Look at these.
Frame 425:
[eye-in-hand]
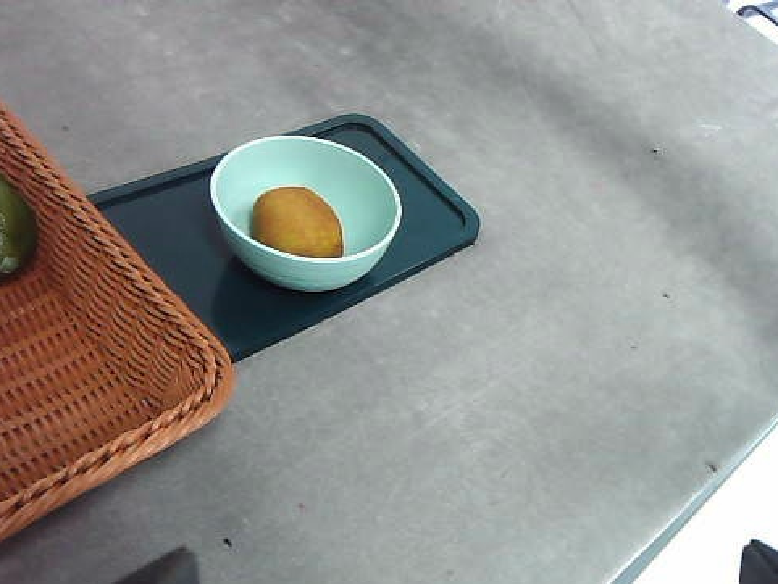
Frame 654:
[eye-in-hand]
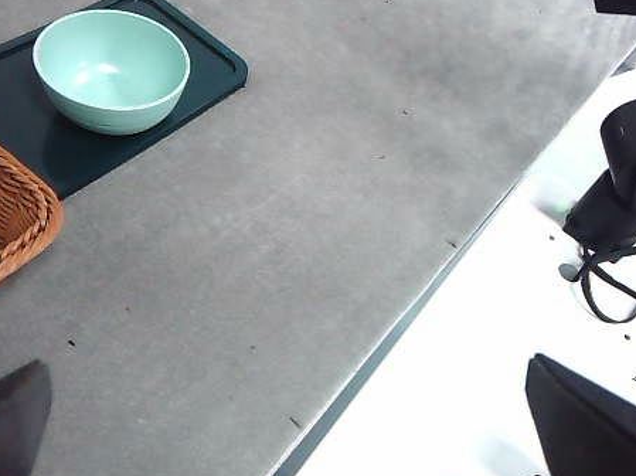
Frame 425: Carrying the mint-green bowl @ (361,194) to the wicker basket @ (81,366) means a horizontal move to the left in the frame.
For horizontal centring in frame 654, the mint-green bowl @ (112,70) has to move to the right.
